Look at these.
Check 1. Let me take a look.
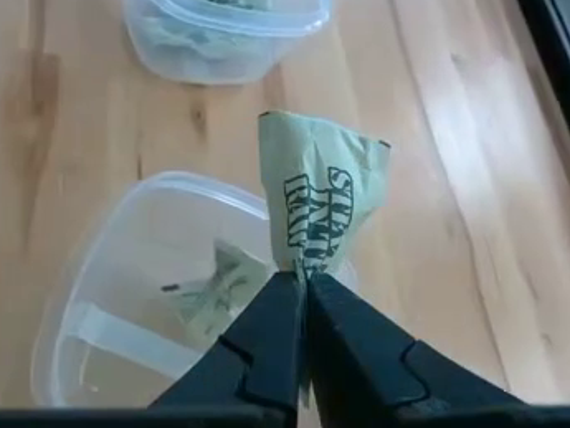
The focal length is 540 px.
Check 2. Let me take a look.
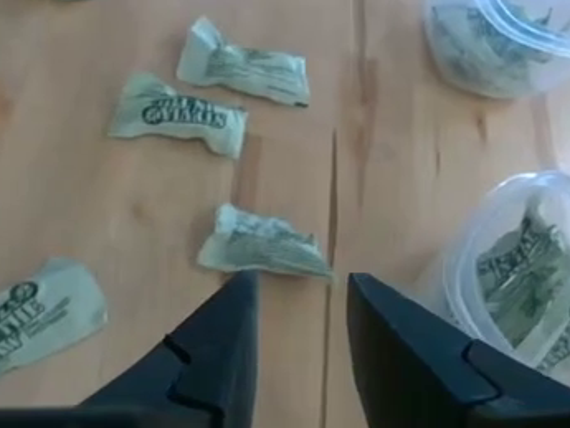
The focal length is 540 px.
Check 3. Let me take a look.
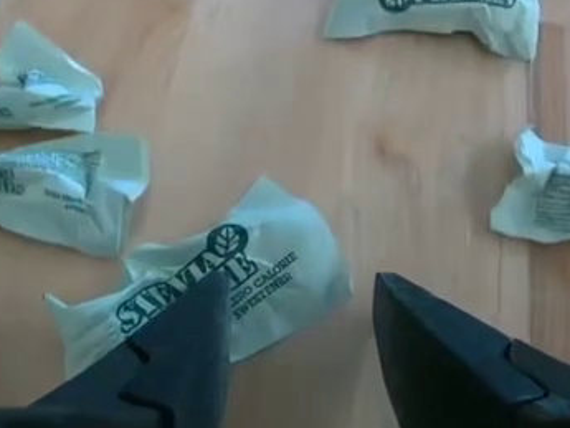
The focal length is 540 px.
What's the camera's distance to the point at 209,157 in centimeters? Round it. 12
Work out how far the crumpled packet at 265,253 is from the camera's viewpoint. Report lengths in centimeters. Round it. 11
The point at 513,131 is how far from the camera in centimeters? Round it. 13
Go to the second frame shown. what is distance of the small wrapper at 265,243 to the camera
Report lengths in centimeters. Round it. 20
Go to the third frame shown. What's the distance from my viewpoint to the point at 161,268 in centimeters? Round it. 11
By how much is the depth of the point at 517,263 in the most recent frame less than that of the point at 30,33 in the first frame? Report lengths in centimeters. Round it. 10
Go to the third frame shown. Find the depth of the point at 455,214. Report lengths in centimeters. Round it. 12
